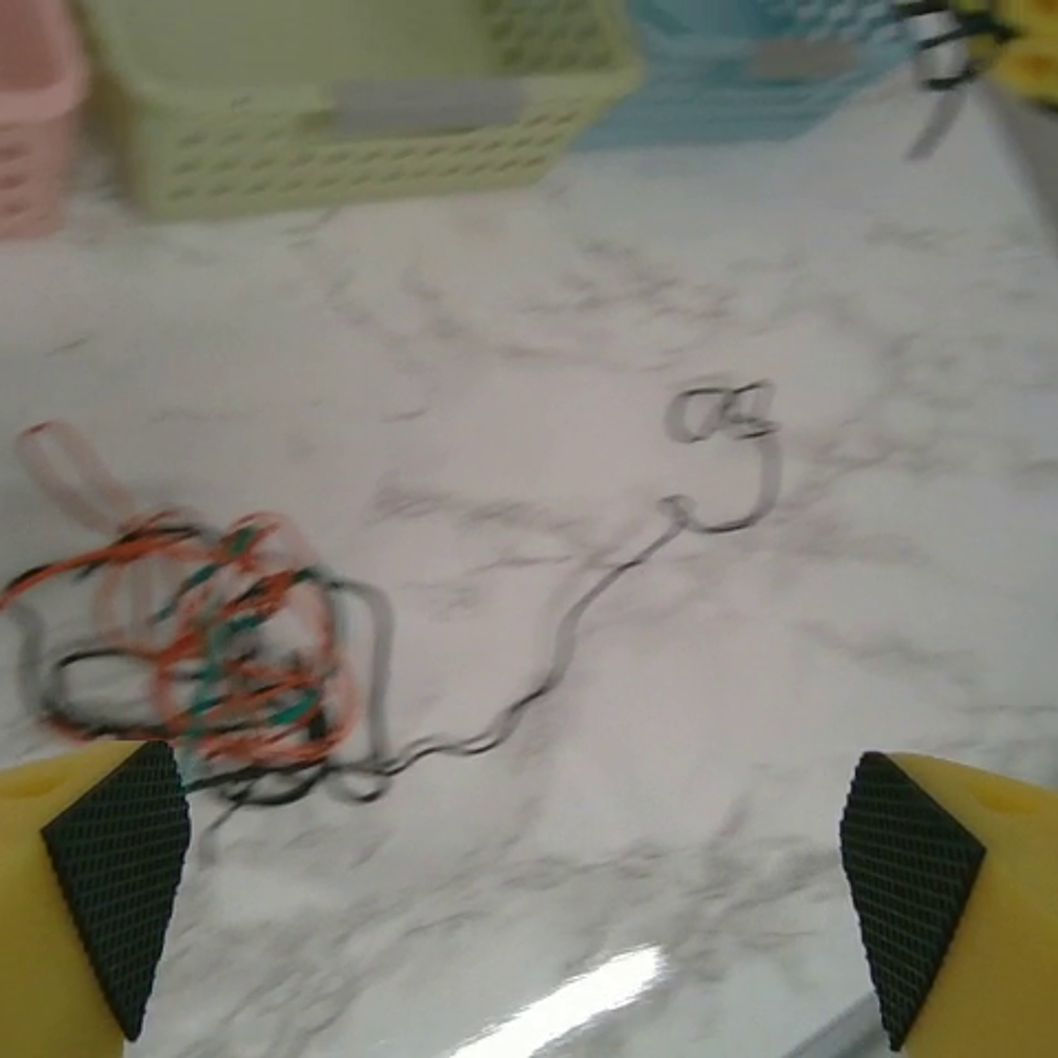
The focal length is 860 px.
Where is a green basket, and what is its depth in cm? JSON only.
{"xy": [239, 104], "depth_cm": 27.3}
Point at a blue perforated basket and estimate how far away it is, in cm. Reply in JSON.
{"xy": [710, 89], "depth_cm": 42.3}
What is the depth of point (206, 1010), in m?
0.267
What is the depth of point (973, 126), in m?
0.625
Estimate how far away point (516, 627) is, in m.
0.351
